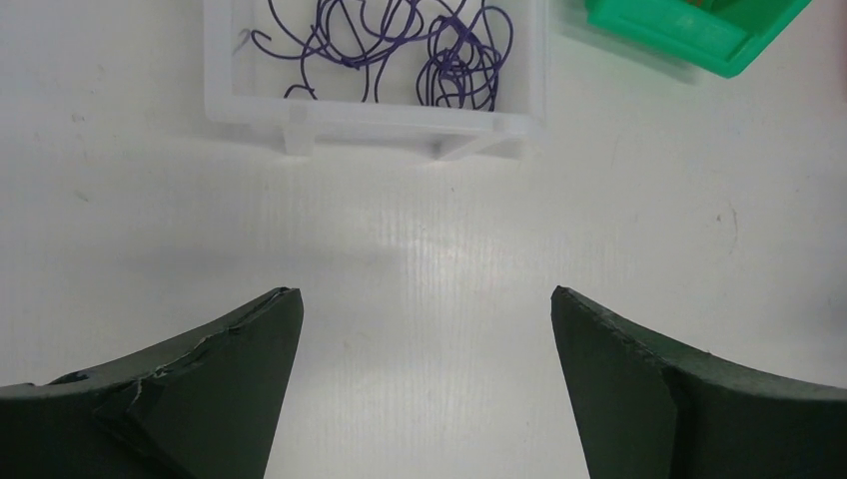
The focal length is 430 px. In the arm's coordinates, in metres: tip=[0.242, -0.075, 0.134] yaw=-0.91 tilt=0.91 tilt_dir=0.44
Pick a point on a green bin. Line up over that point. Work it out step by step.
Green bin: pixel (713, 32)
Where the gripper would land: (369, 275)
Error right in the image ≈ 0.213 m
Error up in the image ≈ 0.158 m
Image right, in the arm's axes = (cos(yaw), sin(yaw)) = (cos(-0.91), sin(-0.91)) = (0.614, -0.790)
Image up, in the arm's axes = (-sin(yaw), cos(yaw)) = (0.790, 0.614)
Move = error right · image right + error up · image up = 0.213 · (0.614, -0.790) + 0.158 · (0.790, 0.614) = (0.256, -0.071) m
New position = tip + move = (0.242, -0.075) + (0.256, -0.071) = (0.498, -0.146) m
Distance to move = √(0.256² + (-0.071)²) = 0.266 m
Lined up already (within 0.02 m)? 0.266 ≥ 0.02, so no
